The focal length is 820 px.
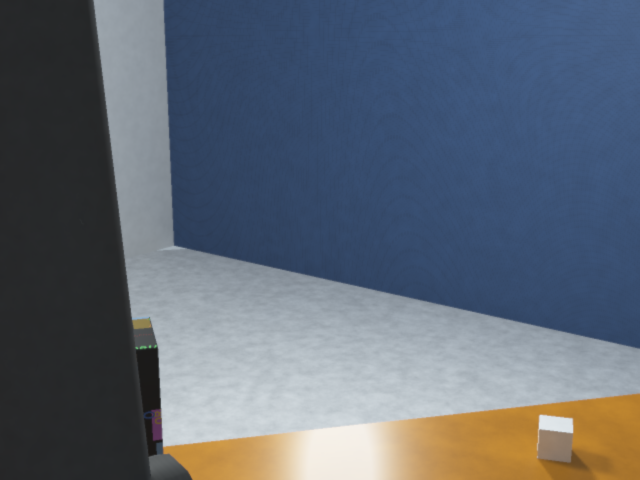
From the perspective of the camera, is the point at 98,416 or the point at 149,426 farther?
the point at 149,426

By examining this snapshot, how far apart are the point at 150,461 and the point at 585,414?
2.128 feet

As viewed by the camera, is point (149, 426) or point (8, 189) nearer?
point (8, 189)

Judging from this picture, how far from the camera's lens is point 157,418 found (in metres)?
0.568

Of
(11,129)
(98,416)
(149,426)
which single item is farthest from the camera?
(149,426)

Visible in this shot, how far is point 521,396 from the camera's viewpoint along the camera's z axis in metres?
3.077

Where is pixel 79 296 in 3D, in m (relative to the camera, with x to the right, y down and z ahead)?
(-0.095, 0.022, 0.323)

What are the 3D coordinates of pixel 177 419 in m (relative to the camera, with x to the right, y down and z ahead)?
(-0.503, 0.634, 2.889)

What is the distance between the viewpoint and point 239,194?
482.9cm

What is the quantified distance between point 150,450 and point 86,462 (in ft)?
0.834

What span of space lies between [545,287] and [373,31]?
1500mm

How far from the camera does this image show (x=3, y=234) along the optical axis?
0.312m

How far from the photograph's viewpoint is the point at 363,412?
294.4cm

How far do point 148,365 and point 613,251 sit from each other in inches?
129.35

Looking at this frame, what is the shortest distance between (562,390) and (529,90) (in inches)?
52.54

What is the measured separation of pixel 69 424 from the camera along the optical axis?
322 millimetres

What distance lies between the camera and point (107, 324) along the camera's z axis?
333 mm

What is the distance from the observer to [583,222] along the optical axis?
359.2 centimetres

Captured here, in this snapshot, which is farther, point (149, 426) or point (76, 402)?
point (149, 426)

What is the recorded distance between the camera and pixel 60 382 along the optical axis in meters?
0.320

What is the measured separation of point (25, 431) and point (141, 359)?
0.235 m

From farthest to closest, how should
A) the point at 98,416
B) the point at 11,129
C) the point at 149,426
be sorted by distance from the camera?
the point at 149,426, the point at 98,416, the point at 11,129

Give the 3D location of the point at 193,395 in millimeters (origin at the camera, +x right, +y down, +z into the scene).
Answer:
(-477, 586, 3081)
